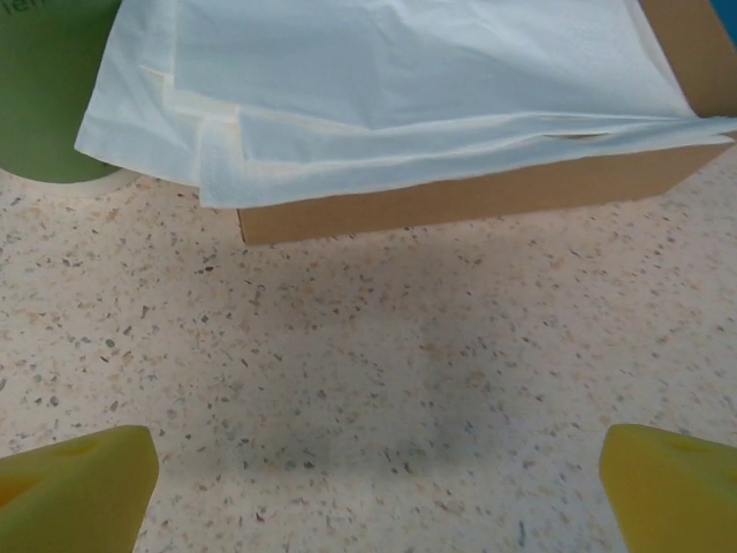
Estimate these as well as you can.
How far is the surface at (108, 74) from where the picture was taken?
A. 155 mm B. 111 mm
B.
How far is the surface at (458, 404) from where the picture was taken?
A. 90 mm B. 47 mm C. 173 mm
C.
How far is the surface at (319, 479) from where the picture was taken?
A. 155 mm B. 711 mm C. 1521 mm D. 332 mm
A.
How far is the surface at (630, 46) from where the picture was taken?
A. 210 mm B. 365 mm
A.
How far is the surface at (179, 174) from where the picture was taken?
A. 112 mm B. 183 mm
A.
